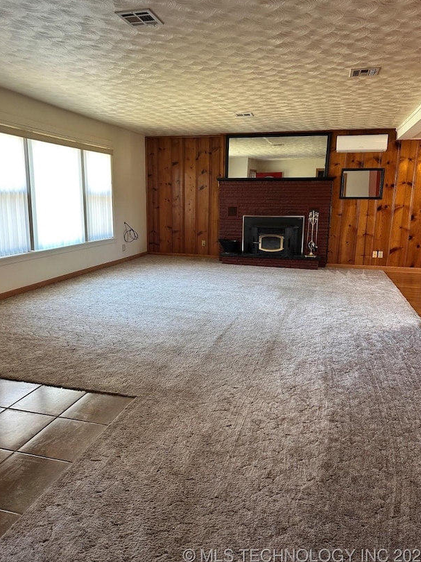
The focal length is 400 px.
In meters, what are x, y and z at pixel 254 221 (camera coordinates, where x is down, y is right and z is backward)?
(-1.08, 0.80, -7.24)

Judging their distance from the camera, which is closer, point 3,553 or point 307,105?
point 3,553

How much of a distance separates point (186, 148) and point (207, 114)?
203 cm

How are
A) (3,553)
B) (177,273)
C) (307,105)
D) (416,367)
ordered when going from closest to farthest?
(3,553), (416,367), (307,105), (177,273)

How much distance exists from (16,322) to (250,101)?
3585mm

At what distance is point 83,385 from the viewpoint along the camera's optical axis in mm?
2507

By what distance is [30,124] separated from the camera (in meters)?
4.74

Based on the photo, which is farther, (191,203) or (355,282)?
(191,203)

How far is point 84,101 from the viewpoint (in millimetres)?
4874

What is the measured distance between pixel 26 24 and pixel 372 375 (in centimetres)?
337

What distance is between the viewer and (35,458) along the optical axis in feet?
6.09

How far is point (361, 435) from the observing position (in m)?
2.01

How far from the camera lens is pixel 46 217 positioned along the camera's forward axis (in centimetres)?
518

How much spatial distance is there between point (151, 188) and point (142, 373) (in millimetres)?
5767

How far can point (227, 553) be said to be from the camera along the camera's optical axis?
4.44 feet

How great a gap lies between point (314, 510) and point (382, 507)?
271 millimetres

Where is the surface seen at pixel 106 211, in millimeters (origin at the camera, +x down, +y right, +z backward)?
(-1143, -1714, -6523)

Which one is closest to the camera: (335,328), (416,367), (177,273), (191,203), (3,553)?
(3,553)

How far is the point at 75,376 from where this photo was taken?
2.62 metres

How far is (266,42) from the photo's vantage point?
2.95 m

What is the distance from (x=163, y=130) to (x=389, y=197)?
13.3ft

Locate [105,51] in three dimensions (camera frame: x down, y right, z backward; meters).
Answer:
(-1.88, -0.86, -3.23)

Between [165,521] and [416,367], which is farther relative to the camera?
[416,367]
